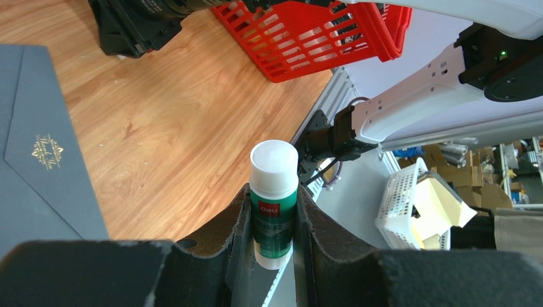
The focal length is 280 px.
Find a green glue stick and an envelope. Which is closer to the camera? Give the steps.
Green glue stick: at (274, 155), depth ≈ 10.3 cm
Envelope: at (50, 210), depth ≈ 27.2 cm
Comparison: 10.3 < 27.2
Answer: green glue stick
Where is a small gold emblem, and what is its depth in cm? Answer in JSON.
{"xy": [48, 150], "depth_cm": 27.8}
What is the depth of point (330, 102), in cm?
69.6
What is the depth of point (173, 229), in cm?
36.1
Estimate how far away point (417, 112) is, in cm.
37.4
